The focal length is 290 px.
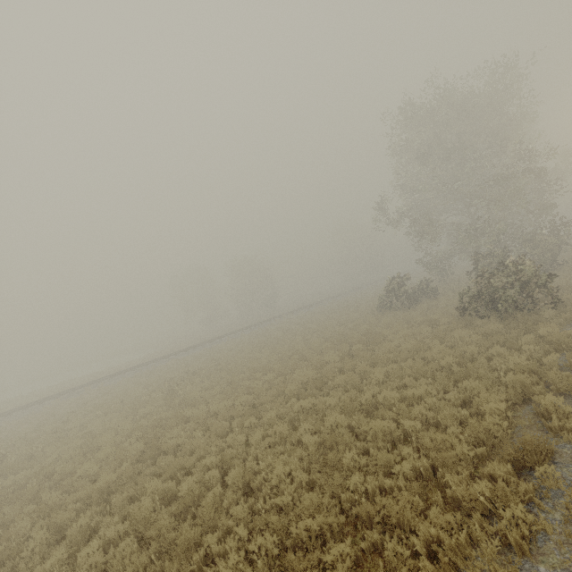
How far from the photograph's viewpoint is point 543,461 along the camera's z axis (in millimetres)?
5410

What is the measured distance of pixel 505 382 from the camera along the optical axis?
8.21 meters

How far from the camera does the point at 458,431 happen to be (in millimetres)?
6609

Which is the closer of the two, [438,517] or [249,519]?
[438,517]

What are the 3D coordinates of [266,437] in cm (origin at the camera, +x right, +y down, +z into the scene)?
(-62, 489, 923)

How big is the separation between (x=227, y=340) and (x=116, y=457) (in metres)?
23.5

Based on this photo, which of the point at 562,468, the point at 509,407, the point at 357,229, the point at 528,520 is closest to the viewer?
the point at 528,520

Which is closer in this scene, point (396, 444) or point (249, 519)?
point (249, 519)

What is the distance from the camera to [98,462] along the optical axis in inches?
420

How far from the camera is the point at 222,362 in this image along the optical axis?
72.6 ft

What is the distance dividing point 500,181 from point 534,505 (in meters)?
22.7

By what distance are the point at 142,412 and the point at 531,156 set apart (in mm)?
29297

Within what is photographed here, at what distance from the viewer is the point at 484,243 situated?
22469 millimetres

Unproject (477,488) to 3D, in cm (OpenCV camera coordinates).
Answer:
(325, 344, 486)

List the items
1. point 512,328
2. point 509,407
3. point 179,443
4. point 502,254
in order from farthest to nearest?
point 502,254
point 512,328
point 179,443
point 509,407

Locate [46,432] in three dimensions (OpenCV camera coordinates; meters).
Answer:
(-13.38, 8.18, 16.00)

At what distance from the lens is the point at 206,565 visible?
557cm

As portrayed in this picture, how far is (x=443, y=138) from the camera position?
23.6 m

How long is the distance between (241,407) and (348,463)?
21.0ft

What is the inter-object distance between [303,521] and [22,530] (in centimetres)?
796

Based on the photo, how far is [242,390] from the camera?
46.4ft
